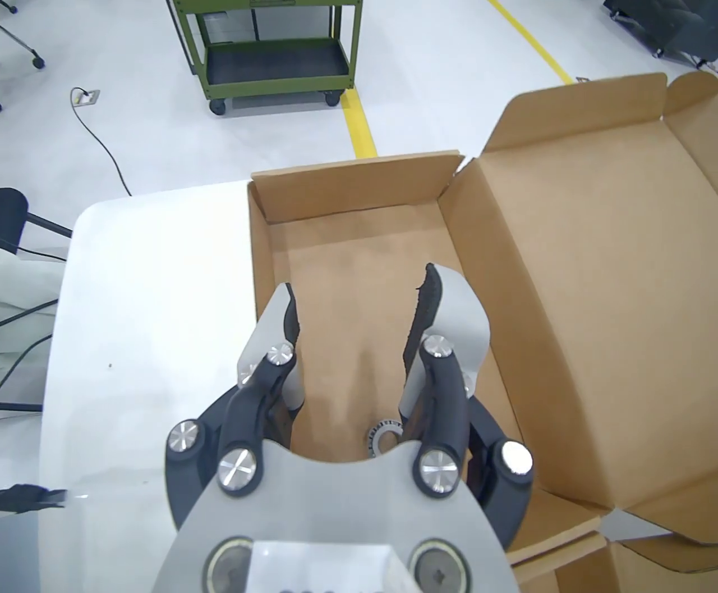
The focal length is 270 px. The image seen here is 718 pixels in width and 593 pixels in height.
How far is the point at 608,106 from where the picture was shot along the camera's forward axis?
0.222 meters

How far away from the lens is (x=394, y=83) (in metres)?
1.252

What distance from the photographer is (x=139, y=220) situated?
0.296m

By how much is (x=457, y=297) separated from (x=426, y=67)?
1687mm

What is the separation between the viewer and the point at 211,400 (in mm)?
234

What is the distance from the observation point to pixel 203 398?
235mm

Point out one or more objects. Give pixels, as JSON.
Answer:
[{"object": "bearing ring", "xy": [383, 438]}]

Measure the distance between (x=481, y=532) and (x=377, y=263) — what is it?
0.795ft

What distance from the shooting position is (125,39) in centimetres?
135.2

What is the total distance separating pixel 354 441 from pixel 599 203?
293mm

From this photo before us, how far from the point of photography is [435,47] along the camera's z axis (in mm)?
1385

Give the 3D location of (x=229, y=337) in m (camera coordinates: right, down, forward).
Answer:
(-0.117, 0.051, 0.255)

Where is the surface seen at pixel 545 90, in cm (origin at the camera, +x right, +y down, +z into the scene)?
(16.4, -16.3, 21.0)

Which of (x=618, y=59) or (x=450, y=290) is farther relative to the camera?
(x=618, y=59)

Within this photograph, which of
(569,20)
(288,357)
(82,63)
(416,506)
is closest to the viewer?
(416,506)

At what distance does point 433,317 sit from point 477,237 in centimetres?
19.8

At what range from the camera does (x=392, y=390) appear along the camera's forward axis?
0.236 m

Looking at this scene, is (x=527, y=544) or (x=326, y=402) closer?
(x=527, y=544)
